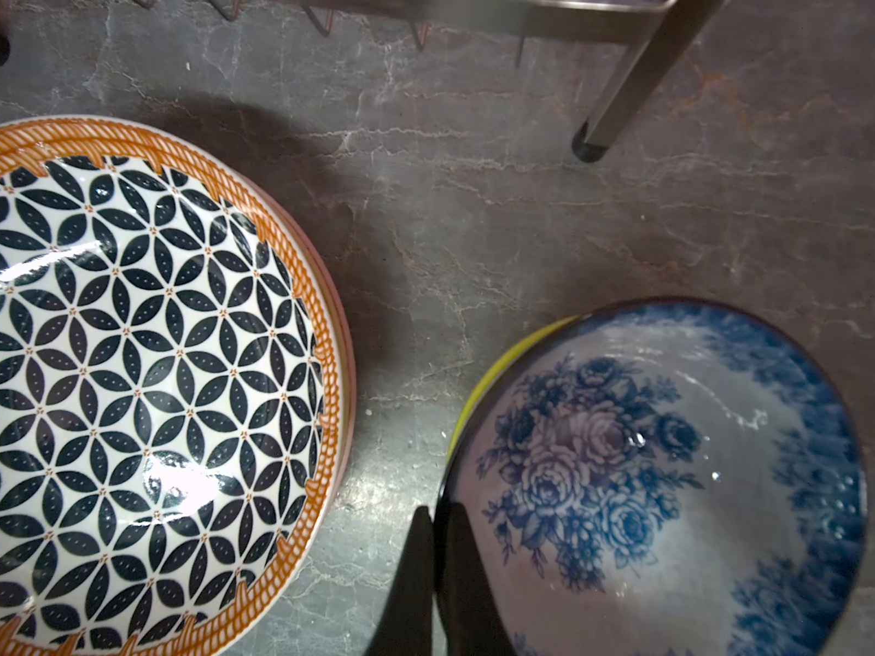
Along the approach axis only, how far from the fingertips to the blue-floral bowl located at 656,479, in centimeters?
I'd say 3.0 cm.

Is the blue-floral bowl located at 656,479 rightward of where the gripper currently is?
yes

